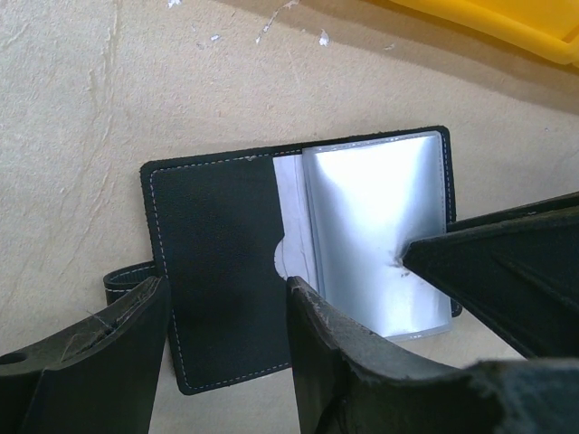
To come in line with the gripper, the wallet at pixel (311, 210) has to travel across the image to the left.
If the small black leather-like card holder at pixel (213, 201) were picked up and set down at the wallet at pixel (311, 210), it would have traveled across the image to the right.
